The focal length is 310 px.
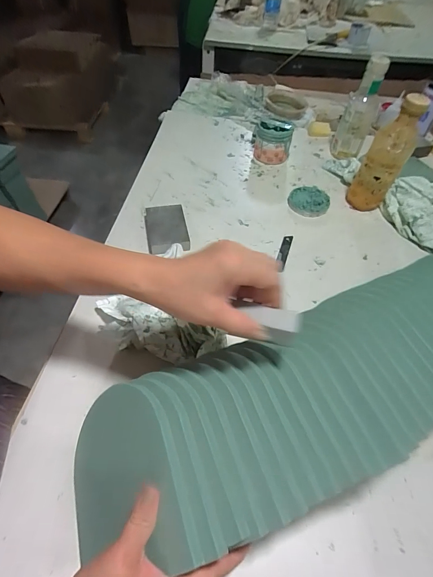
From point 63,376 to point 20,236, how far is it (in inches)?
8.26

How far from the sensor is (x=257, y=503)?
0.853 feet

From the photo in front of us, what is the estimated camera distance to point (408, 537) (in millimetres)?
337

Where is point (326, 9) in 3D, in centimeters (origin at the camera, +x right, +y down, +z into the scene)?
(50.1, -127.7, 143.7)

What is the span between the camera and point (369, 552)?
0.33m

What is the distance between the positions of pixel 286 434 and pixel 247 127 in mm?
791

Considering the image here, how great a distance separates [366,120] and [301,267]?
1.471 feet

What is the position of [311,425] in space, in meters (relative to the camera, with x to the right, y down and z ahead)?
(0.092, 0.132, 0.303)

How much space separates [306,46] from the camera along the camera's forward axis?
4.180 feet

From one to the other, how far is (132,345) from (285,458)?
0.24 m

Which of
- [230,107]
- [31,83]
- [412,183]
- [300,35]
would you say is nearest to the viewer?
[412,183]

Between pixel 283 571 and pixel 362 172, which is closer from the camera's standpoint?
pixel 283 571

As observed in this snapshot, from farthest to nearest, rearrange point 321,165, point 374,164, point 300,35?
point 300,35 → point 321,165 → point 374,164

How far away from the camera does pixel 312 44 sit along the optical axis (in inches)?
49.90

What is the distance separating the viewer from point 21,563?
30.4cm

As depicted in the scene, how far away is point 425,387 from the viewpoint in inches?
12.75

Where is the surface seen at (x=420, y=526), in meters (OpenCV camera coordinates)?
(0.223, 0.260, 0.343)

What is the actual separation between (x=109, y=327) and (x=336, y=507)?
0.35 meters

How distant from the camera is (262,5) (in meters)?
1.30

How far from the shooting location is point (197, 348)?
1.397 ft

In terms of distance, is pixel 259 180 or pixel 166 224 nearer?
pixel 166 224

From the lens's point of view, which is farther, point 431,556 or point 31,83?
point 31,83

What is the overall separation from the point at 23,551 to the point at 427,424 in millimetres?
412
